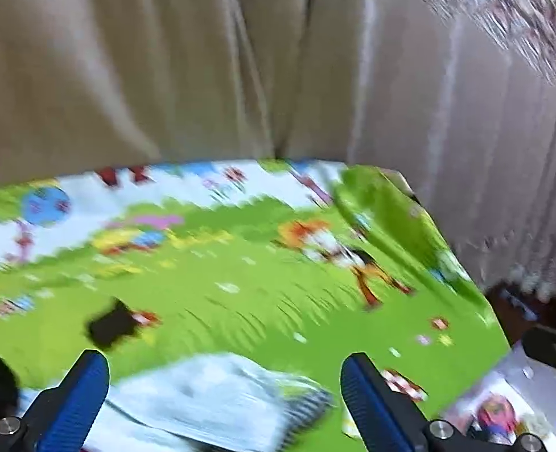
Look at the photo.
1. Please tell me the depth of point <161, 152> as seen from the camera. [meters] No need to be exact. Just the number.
0.66
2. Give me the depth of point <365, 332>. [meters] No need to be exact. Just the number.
0.42
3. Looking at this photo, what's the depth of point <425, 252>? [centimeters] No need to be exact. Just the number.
56
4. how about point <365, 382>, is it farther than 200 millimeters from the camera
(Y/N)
N
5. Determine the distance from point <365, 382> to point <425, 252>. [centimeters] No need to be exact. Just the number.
52
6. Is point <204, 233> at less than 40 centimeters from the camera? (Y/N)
N
